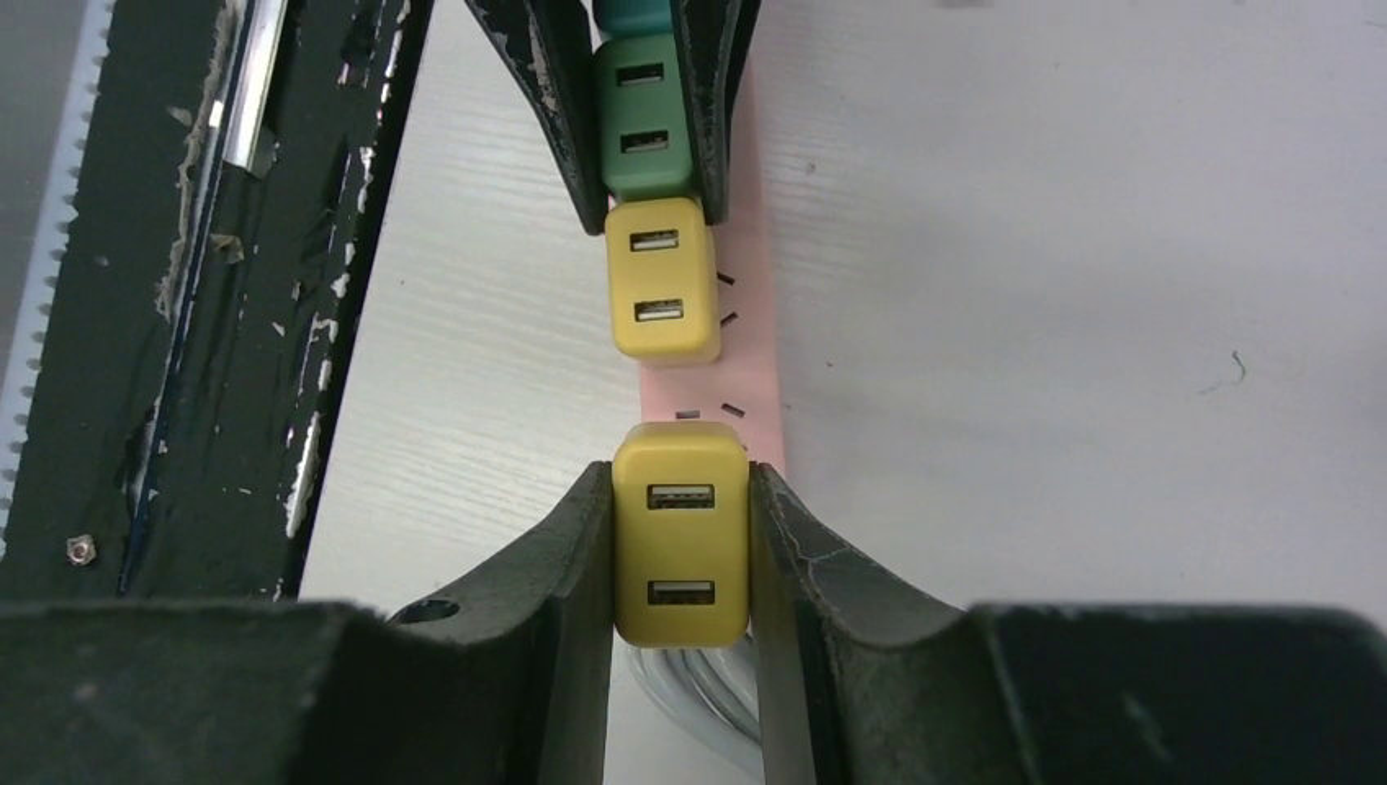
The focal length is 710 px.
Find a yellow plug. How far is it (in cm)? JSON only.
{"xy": [681, 470], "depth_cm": 13.0}
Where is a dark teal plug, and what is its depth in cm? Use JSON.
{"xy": [648, 159], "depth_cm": 17.6}
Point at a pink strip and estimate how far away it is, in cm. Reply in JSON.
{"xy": [725, 388], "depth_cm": 22.9}
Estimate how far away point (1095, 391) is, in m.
0.240
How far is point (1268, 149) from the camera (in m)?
0.237
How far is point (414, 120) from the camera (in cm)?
26.4
